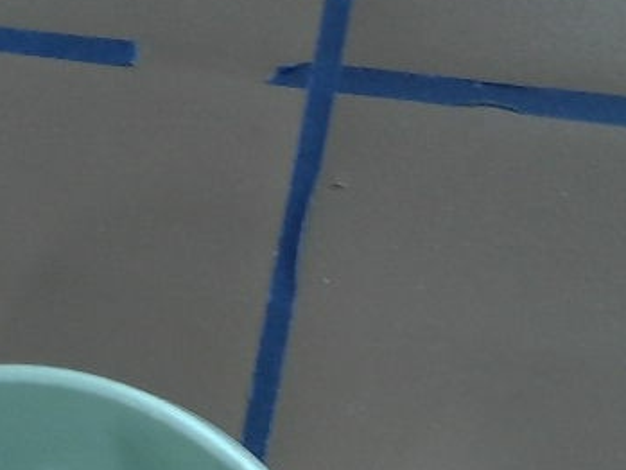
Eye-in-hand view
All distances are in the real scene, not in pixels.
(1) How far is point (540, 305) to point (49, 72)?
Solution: about 7.9 inches
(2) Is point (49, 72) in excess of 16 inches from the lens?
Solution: no
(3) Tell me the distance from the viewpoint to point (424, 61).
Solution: about 11.4 inches
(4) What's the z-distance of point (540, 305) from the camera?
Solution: about 10.6 inches
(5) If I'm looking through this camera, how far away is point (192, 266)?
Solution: about 11.6 inches
